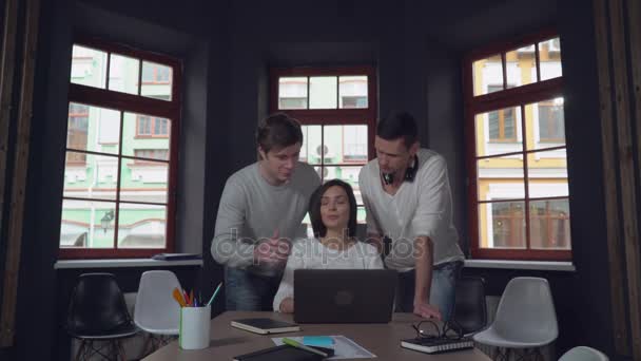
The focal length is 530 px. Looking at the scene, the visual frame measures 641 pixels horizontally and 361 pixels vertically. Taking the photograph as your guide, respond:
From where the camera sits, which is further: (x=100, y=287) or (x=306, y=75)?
(x=306, y=75)

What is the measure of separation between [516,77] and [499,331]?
70.8 inches

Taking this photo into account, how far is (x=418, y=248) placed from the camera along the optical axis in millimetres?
2066

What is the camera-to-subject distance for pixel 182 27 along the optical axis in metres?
3.84

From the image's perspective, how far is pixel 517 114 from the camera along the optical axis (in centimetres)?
380

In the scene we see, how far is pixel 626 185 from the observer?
2871 millimetres

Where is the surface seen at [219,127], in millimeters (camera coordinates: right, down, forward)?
(-760, -402, 3986)

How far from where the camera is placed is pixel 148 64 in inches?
157

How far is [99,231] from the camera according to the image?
3.70m

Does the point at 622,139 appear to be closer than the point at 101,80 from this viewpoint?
Yes

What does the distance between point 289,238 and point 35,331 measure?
69.9 inches

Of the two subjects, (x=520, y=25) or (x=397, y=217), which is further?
(x=520, y=25)

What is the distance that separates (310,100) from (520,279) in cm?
203

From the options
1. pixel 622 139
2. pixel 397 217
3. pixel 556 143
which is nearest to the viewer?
pixel 397 217

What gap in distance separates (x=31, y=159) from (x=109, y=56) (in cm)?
102

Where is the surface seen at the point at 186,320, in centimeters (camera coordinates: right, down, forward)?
(-33, 34, 130)

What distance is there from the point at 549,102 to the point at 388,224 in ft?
6.47

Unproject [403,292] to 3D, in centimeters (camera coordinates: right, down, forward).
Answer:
(36, 49, 229)

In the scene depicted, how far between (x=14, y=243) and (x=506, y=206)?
126 inches

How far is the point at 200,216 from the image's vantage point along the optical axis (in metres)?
3.85

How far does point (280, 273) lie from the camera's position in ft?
7.63

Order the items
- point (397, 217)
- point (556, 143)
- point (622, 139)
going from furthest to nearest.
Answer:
point (556, 143) > point (622, 139) > point (397, 217)

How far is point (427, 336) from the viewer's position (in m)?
1.37
